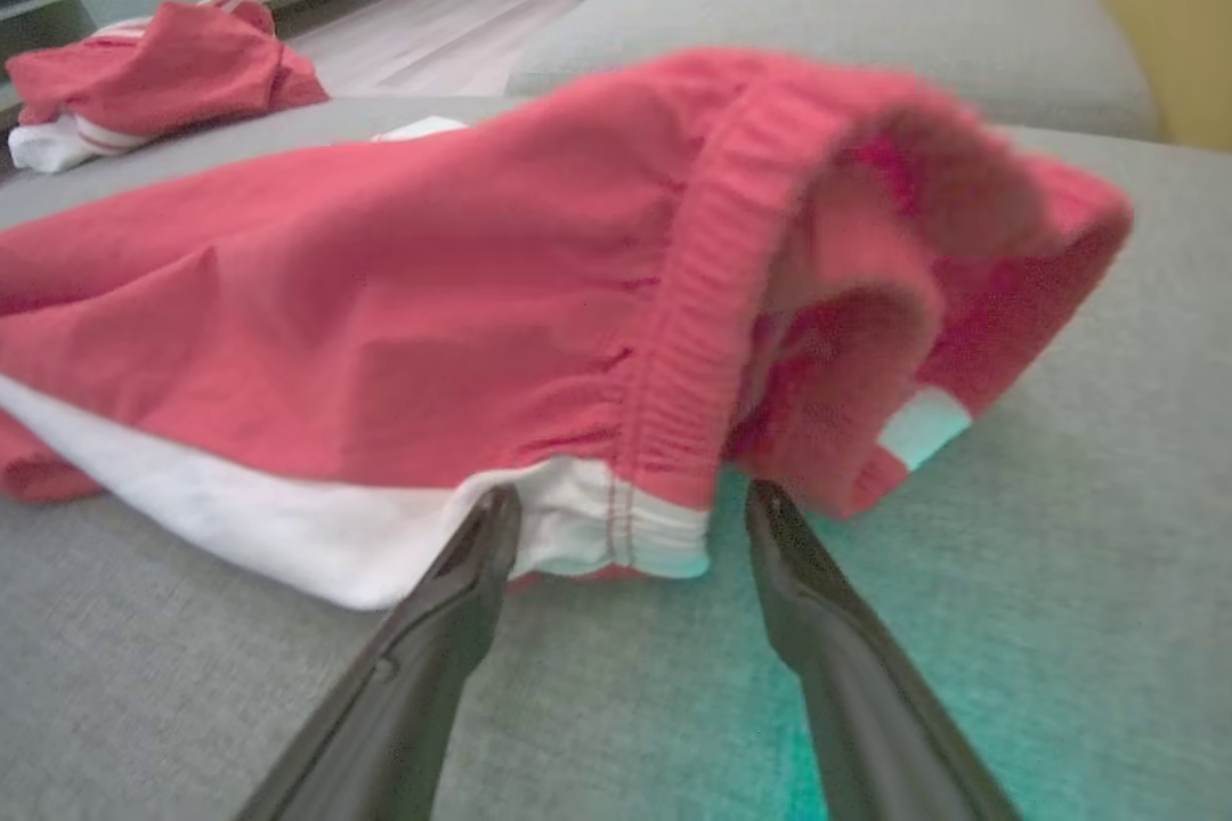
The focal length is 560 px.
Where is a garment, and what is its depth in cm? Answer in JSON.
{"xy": [173, 70], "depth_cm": 33.2}
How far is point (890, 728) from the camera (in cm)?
6.2
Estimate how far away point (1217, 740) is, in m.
0.090
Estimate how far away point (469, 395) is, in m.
0.109
